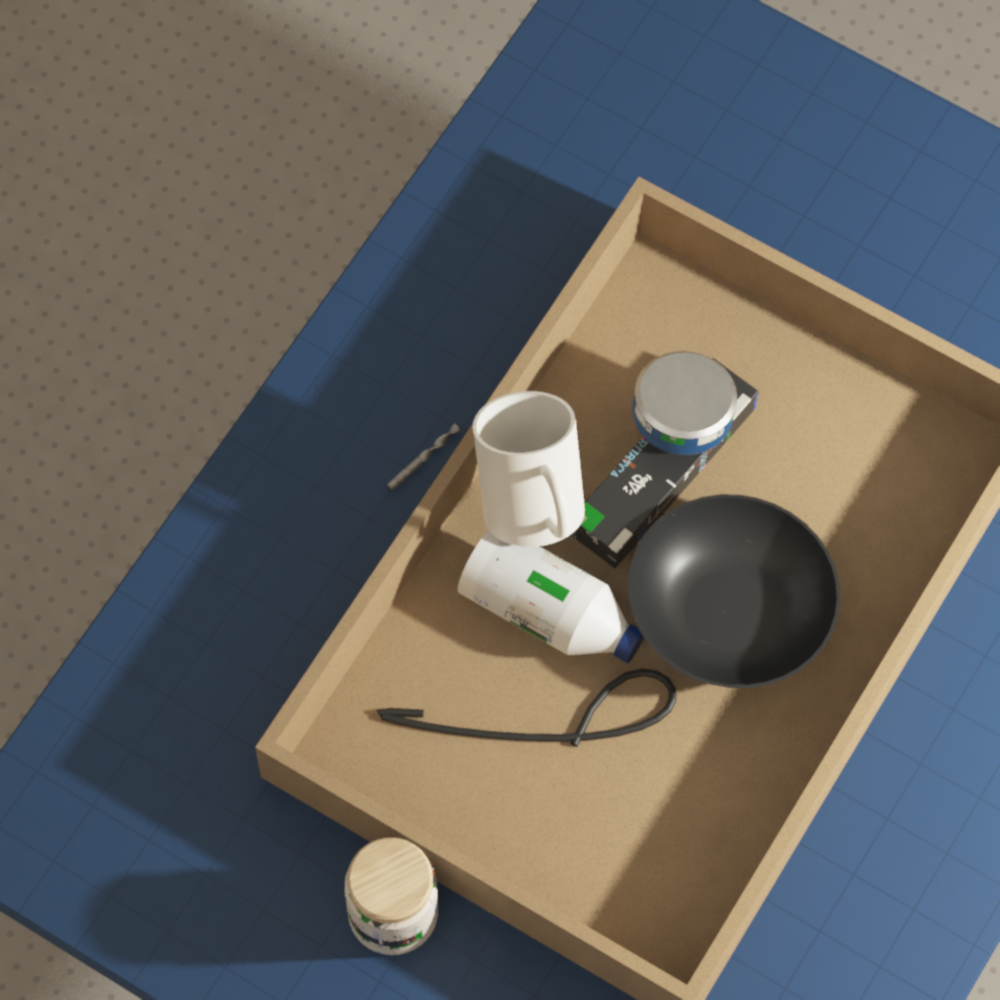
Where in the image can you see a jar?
(391, 896)

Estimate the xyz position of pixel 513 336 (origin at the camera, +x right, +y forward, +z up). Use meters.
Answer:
(0.012, 2.903, 0.140)

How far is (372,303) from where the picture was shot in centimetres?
291.5

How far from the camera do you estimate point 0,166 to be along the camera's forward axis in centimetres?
399.6

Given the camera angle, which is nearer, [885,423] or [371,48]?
[885,423]

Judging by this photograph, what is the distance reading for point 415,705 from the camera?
2.77 metres

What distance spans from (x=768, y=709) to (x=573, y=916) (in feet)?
0.78

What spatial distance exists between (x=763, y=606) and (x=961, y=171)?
454 millimetres

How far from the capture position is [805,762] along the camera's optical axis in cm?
275.1

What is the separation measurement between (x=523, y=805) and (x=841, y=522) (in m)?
0.36

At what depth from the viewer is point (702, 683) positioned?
2.78m

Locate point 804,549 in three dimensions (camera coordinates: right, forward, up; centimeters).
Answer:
(25.2, 279.3, -4.1)

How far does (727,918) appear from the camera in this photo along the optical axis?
8.613 feet

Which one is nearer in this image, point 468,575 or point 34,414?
point 468,575

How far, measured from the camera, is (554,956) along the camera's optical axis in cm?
269.0

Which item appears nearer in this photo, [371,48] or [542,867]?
[542,867]

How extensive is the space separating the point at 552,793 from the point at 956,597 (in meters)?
0.38

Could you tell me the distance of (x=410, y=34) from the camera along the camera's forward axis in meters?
4.07

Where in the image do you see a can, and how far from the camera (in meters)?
(684, 403), 2.790 meters
